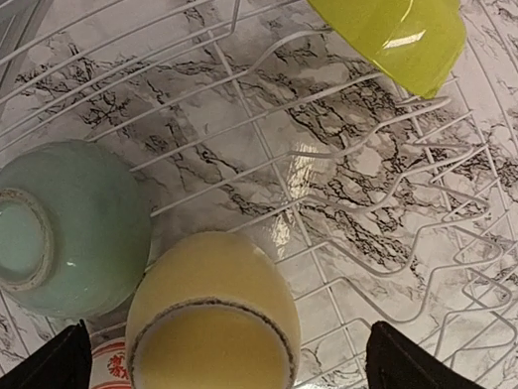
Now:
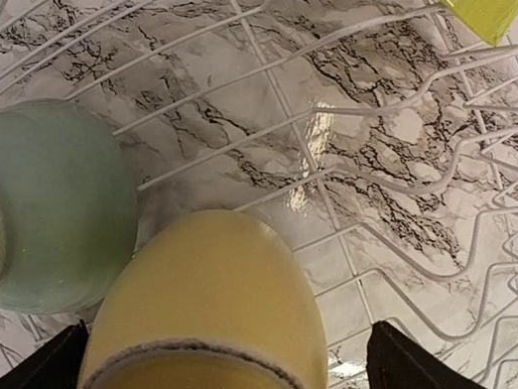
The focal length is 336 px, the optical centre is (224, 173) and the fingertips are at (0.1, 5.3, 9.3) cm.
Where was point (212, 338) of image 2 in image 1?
[223, 296]
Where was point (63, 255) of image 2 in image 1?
[94, 265]
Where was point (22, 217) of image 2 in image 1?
[67, 234]
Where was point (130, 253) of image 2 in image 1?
[143, 268]
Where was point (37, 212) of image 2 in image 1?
[78, 230]
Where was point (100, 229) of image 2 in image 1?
[124, 246]
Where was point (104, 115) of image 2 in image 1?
[119, 155]
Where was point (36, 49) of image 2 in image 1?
[60, 96]
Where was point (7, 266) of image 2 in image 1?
[52, 272]
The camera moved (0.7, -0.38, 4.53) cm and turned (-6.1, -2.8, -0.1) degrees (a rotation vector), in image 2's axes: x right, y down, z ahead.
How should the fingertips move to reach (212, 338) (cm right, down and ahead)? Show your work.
In image 1: (223, 296)
Lens distortion: significant, but it mostly cancels in the depth
Corrected for the turn = (223, 296) rotated by (6.1, 2.8, 0.1) degrees = (239, 257)
Disparity in y = 257 - 338 = -81 px
Pixels from centre = 257 - 173 = 84 px
Depth = (focal length * move down - pixels from centre * move ahead) / disparity = (336 * (-0.38) - 84 * 4.53) / (-81) = (-127.68 - 380.52) / (-81) = -508.2 / (-81) = 6.3 cm
Right of the camera ≈ -0.2 cm
Down from the camera ≈ 3.4 cm
From the fingertips = (right, down, depth) - fingertips = (-0.2, 3.4, 6.3) - (0.1, 5.3, 9.3) = (-0.3, -1.9, -3.0) cm
Would closing now pinch that exact spot? no
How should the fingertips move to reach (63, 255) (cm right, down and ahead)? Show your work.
In image 1: (94, 265)
Lens distortion: too large to triangulate
Depth ≈ 12.4 cm
Right of the camera ≈ -6.6 cm
Down from the camera ≈ 3.4 cm
From the fingertips = (right, down, depth) - fingertips = (-6.6, 3.4, 12.4) - (0.1, 5.3, 9.3) = (-6.7, -1.9, 3.1) cm
Would closing now pinch that exact spot? no
